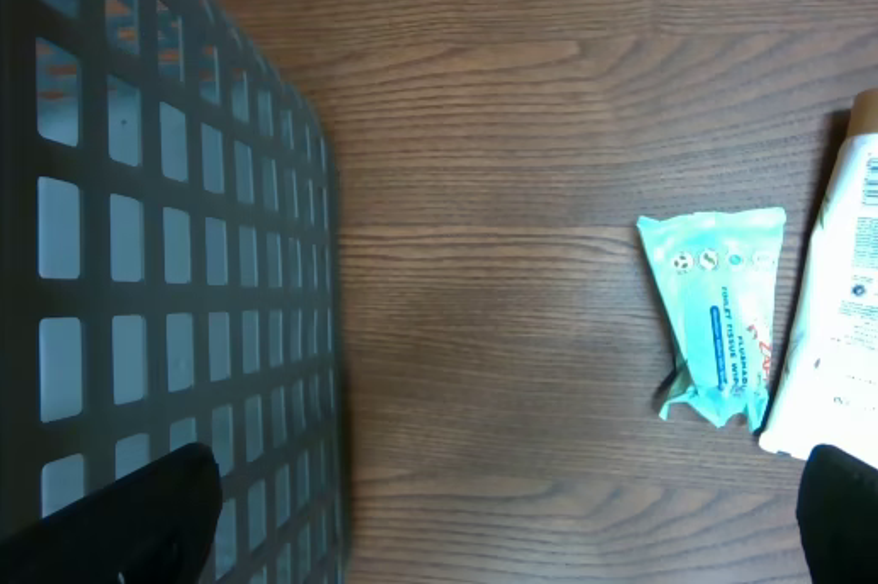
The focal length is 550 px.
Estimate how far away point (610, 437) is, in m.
0.349
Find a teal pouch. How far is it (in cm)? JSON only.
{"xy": [710, 250], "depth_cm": 31.5}
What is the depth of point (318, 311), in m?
0.329
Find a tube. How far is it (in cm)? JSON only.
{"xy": [843, 406], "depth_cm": 30.6}
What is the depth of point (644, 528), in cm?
34.5
